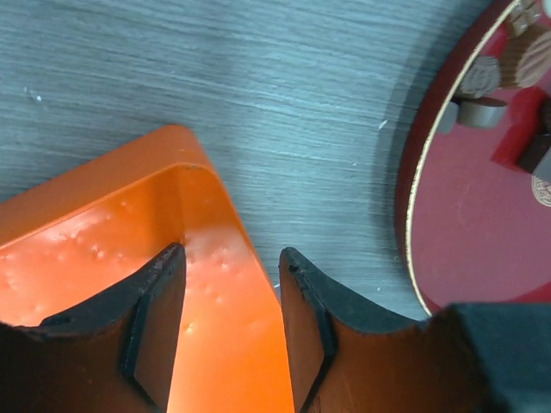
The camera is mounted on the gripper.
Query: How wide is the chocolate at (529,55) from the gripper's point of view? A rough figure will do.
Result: 27 mm.
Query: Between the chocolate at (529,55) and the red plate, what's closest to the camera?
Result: The chocolate.
